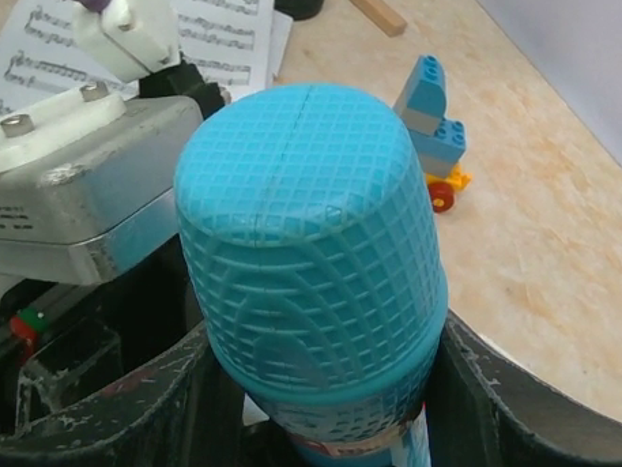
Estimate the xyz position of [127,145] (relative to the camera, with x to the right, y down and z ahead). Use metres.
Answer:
(-0.035, -0.017, 0.115)

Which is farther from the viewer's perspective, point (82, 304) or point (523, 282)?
point (523, 282)

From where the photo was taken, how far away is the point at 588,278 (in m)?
0.526

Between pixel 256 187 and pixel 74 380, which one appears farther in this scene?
pixel 74 380

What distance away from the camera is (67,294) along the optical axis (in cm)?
15.4

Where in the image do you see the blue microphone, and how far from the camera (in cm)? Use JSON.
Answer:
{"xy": [313, 255], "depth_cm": 8.1}

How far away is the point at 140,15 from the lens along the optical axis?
0.421 ft

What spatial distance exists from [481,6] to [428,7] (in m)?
0.127

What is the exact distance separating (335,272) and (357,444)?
51mm

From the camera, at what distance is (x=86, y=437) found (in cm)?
7.0

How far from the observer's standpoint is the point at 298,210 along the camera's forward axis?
0.262ft

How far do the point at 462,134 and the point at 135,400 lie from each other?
441mm

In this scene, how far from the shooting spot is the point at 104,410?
8.2 cm

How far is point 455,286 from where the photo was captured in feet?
1.553

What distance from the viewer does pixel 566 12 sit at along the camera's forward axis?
27.62 inches

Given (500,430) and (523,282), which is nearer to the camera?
(500,430)

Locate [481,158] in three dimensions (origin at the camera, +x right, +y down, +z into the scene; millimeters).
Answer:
(172, -75, 583)

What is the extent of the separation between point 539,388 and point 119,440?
0.061m
